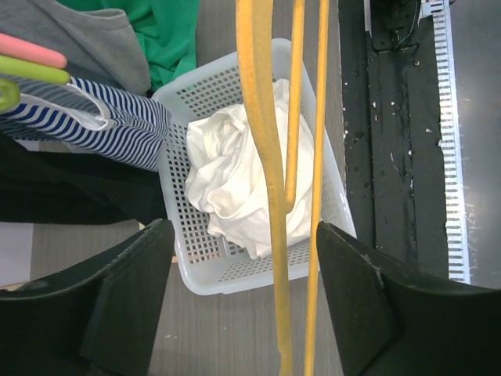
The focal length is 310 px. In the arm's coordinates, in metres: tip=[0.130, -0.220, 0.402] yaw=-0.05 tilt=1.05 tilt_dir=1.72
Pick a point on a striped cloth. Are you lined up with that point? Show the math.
Striped cloth: pixel (115, 135)
Where the gripper would land if lowered straight down: (321, 230)
Error right in the picture ≈ -0.208 m
Error up in the picture ≈ 0.111 m
Picture right, in the arm's axes = (cos(yaw), sin(yaw)) = (cos(-0.05), sin(-0.05)) = (0.999, -0.050)
Picture up, in the arm's axes = (-sin(yaw), cos(yaw)) = (0.050, 0.999)
Move = error right × picture right + error up × picture up = -0.208 × (0.999, -0.050) + 0.111 × (0.050, 0.999) = (-0.202, 0.121) m
Goal = tip + move = (0.130, -0.220) + (-0.202, 0.121) = (-0.072, -0.099) m
Length of the move = √((-0.202)² + 0.121²) = 0.235 m
Lined up (within 0.02 m)? 0.235 ≥ 0.02, so no
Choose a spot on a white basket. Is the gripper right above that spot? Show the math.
White basket: pixel (214, 266)
Where the gripper would land if lowered straight down: (321, 230)
Error right in the picture ≈ -0.172 m
Error up in the picture ≈ -0.059 m
Picture right, in the arm's axes = (cos(yaw), sin(yaw)) = (cos(-0.05), sin(-0.05)) = (0.999, -0.050)
Picture up, in the arm's axes = (-sin(yaw), cos(yaw)) = (0.050, 0.999)
Move = error right × picture right + error up × picture up = -0.172 × (0.999, -0.050) + (-0.059) × (0.050, 0.999) = (-0.175, -0.050) m
Goal = tip + move = (0.130, -0.220) + (-0.175, -0.050) = (-0.045, -0.270) m
Length of the move = √((-0.175)² + (-0.050)²) = 0.182 m
Lined up (within 0.02 m)? 0.182 ≥ 0.02, so no
